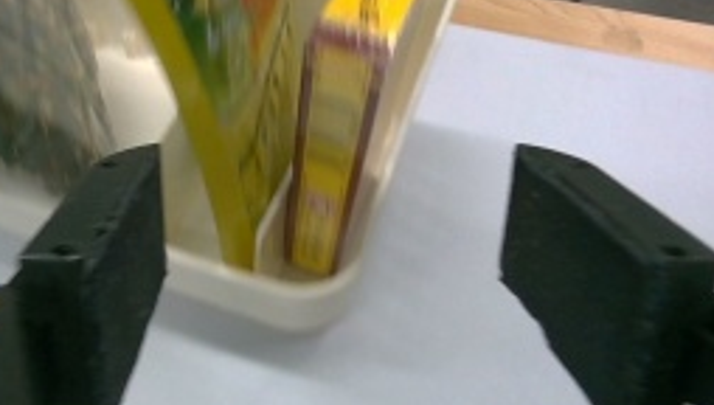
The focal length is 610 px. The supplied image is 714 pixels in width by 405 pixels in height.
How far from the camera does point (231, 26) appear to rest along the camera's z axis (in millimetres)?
157

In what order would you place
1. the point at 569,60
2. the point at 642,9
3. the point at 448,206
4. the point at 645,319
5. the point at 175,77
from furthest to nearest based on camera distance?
the point at 642,9
the point at 569,60
the point at 448,206
the point at 175,77
the point at 645,319

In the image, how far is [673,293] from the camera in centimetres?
7.4

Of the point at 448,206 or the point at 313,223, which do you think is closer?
the point at 313,223

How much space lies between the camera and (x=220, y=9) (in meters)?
0.150

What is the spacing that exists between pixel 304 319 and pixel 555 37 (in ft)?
0.877

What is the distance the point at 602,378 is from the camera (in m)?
0.084

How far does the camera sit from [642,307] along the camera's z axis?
75 millimetres

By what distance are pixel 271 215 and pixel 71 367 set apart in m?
0.147

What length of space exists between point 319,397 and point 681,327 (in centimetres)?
17.6

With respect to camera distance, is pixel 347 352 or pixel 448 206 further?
pixel 448 206

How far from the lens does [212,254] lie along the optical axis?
10.31 inches

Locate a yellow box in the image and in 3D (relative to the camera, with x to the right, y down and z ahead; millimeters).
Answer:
(349, 111), at (-2, -27, 178)

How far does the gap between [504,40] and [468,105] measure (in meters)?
0.061

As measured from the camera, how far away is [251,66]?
0.174 m

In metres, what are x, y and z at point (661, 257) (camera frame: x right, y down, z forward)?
(0.034, 0.006, 0.074)

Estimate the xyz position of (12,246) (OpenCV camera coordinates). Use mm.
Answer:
(-153, 20, 256)

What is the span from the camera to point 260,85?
0.183m
